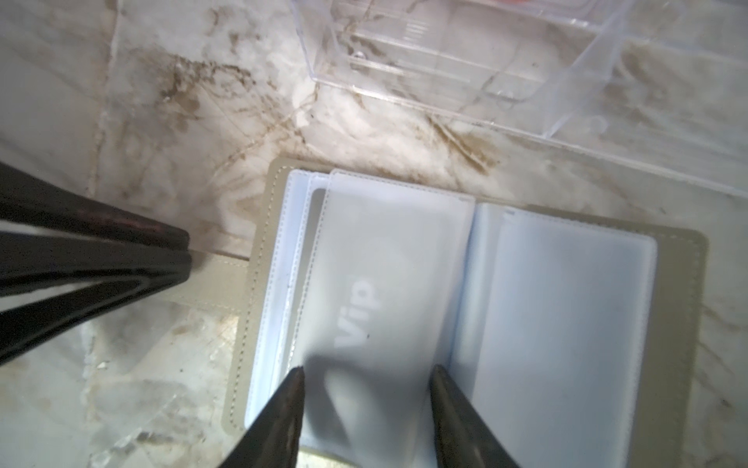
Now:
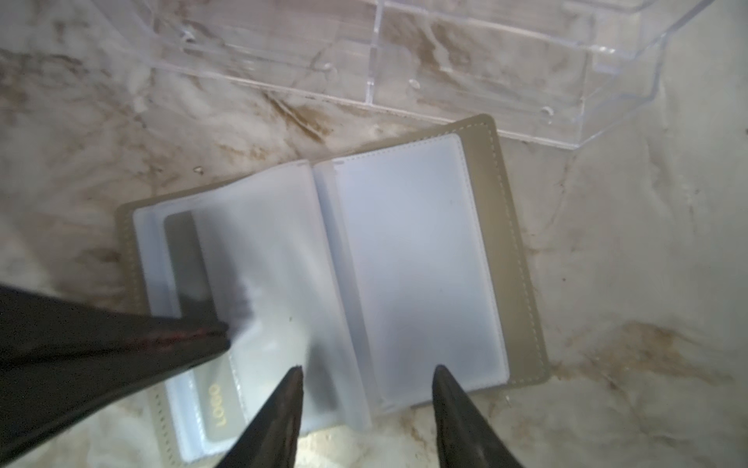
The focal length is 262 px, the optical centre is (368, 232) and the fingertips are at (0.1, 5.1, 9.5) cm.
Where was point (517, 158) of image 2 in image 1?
[718, 213]
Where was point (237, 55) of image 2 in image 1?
[404, 74]
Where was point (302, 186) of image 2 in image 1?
[456, 219]
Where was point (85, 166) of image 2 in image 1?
[244, 176]
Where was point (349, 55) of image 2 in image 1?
[525, 81]
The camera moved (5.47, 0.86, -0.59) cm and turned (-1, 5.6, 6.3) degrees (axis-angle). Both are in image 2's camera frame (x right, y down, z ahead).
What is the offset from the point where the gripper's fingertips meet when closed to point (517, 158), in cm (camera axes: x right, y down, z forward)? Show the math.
Same point in image 1: (718, 213)
Lens distortion: small
With the camera's turn undone = (718, 213) rotated by (1, -5.6, -6.3) degrees = (652, 178)
Disparity in x = 652 - 517 = 135 px
Pixels from centre = 652 - 368 = 284 px
Depth = (focal length × move right - pixels from centre × move ahead) / disparity = (262 × 5.47 - 284 × (-0.59)) / 135 = (1433.14 - (-167.56)) / 135 = 1600.7 / 135 = 11.9 cm
Right of the camera ≈ 6.8 cm
Down from the camera ≈ -3.1 cm
From the fingertips = (right, down, depth) - fingertips = (6.8, -3.1, 11.9) - (0.1, 5.1, 9.5) = (6.7, -8.2, 2.4) cm
Would closing now pinch that exact spot? no
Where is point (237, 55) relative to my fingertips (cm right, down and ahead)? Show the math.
Same point in image 1: (404, 74)
Lens distortion: small
With the camera's turn undone = (404, 74) rotated by (1, -5.6, -6.3) degrees = (361, 67)
Disparity in x = 361 - 237 = 124 px
Pixels from centre = 361 - 368 = -7 px
Depth = (focal length × move right - pixels from centre × move ahead) / disparity = (262 × 5.47 - (-7) × (-0.59)) / 124 = (1433.14 - 4.13) / 124 = 1429.01 / 124 = 11.5 cm
Right of the camera ≈ -5.7 cm
Down from the camera ≈ -7.3 cm
From the fingertips = (right, down, depth) - fingertips = (-5.7, -7.3, 11.5) - (0.1, 5.1, 9.5) = (-5.8, -12.4, 2.0) cm
Would closing now pinch that exact spot? no
